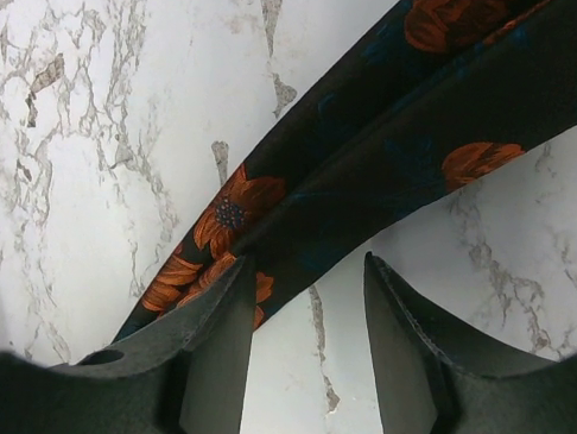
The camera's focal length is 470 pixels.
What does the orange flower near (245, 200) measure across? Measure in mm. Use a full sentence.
The width of the orange flower near (245, 200) is 15 millimetres.
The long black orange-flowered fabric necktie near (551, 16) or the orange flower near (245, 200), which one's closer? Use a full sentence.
Looking at the orange flower near (245, 200) and the long black orange-flowered fabric necktie near (551, 16), the camera sits closer to the long black orange-flowered fabric necktie.
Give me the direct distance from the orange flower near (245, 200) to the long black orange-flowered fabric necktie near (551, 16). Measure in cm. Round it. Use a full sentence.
distance from the orange flower near (245, 200) to the long black orange-flowered fabric necktie near (551, 16) is roughly 10 centimetres
